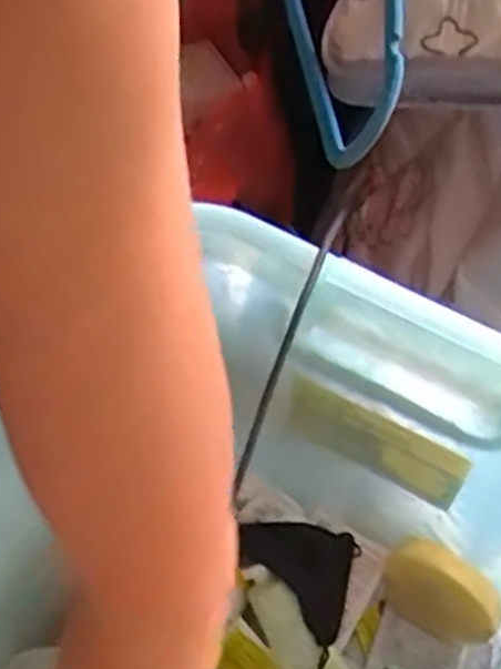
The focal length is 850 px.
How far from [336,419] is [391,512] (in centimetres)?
10.7

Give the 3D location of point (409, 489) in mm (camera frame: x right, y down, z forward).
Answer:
(111, 108, 601)

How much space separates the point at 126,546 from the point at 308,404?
31.2cm

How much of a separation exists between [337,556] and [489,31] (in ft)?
1.26

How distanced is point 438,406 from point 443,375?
0.03m

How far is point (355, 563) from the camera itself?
2.199 ft

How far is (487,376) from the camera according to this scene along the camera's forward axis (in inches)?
17.92

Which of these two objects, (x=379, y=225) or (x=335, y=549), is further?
(x=379, y=225)

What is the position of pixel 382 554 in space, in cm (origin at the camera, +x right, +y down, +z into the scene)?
(10.1, 16.6, 66.2)

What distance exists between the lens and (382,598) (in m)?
0.68

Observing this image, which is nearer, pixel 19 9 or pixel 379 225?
pixel 19 9

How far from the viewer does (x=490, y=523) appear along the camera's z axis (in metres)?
0.57

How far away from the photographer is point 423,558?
62.8cm

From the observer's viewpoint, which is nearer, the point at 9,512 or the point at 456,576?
the point at 9,512

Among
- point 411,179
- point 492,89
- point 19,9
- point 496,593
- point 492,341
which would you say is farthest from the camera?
point 411,179

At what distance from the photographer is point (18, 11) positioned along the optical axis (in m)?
0.19

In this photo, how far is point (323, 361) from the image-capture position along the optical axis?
0.52 m

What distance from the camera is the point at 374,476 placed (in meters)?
0.61

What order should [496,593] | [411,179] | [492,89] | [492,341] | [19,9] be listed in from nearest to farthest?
1. [19,9]
2. [492,341]
3. [492,89]
4. [496,593]
5. [411,179]

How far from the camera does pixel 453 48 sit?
0.51 metres

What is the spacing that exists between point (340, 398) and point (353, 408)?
1.1cm

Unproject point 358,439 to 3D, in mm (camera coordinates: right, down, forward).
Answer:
(73, 70, 578)

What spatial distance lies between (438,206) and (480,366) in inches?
14.15
